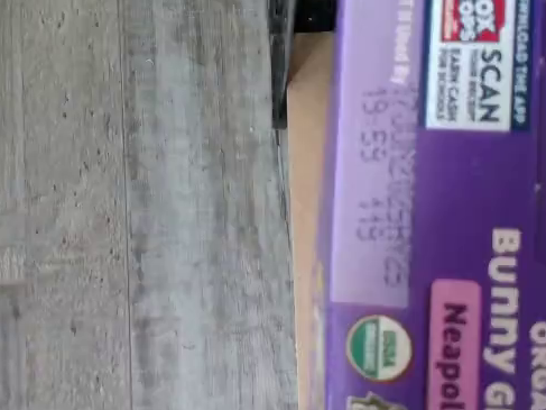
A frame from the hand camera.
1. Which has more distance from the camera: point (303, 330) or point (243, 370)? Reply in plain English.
Comparing point (303, 330) and point (243, 370), the more distant object is point (243, 370).
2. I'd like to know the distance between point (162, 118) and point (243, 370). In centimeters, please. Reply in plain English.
Point (162, 118) and point (243, 370) are 14.8cm apart.
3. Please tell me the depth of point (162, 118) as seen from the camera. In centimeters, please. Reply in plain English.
From where the picture was taken, point (162, 118) is about 38.1cm away.
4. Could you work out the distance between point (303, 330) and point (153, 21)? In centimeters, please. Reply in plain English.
The 3D distance between point (303, 330) and point (153, 21) comes to 19.8cm.
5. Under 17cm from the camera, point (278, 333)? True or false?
False
